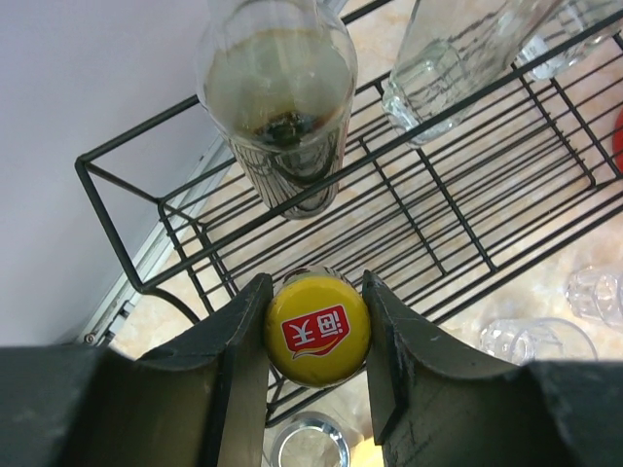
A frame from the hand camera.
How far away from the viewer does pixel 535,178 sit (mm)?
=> Around 448 mm
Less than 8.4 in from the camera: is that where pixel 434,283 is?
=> No
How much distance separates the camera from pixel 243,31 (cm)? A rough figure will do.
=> Around 12 cm
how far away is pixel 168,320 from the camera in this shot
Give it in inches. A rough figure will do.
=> Around 17 in
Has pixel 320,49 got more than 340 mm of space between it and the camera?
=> No
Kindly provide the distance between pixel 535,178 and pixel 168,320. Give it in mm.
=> Around 464 mm
